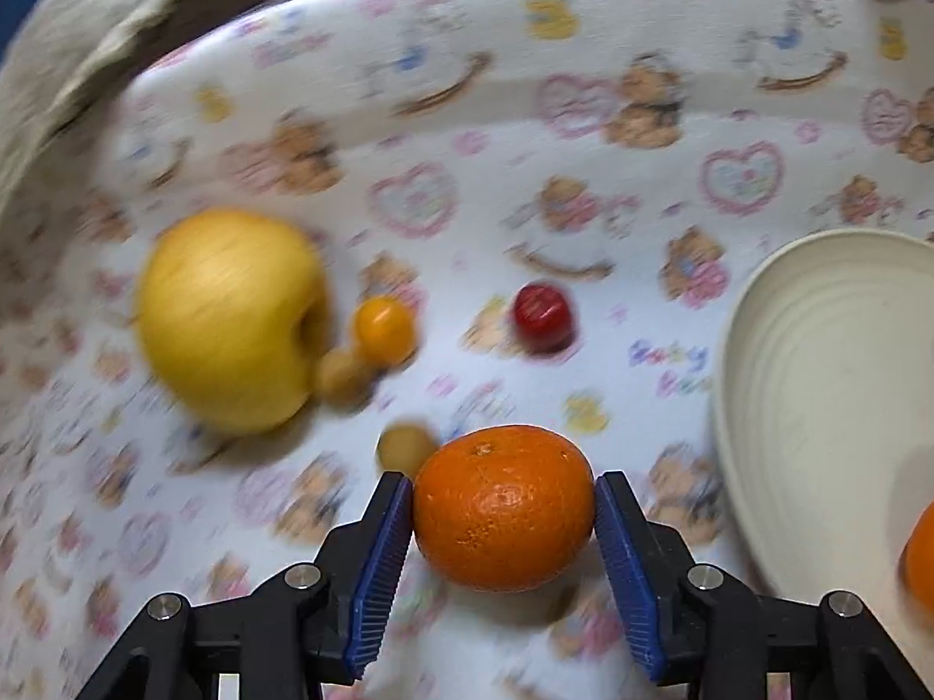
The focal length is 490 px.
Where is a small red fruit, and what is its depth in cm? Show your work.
Position in the image: (541, 307)
Edge pixels: (535, 282), (549, 352)
Size in the image = sqrt((549 - 535)^2 + (352 - 282)^2) = 71 px
Real size ≈ 2.8 cm
Distance from the camera = focal length * real size / size in the image = 490 * 2.8 / 71 = 19.3 cm
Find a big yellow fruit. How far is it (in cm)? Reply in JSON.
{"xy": [232, 289], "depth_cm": 14.2}
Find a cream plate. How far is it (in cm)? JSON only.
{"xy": [840, 425], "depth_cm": 14.5}
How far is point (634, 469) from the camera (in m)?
0.159
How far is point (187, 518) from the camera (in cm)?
17.3
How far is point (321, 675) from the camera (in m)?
0.061
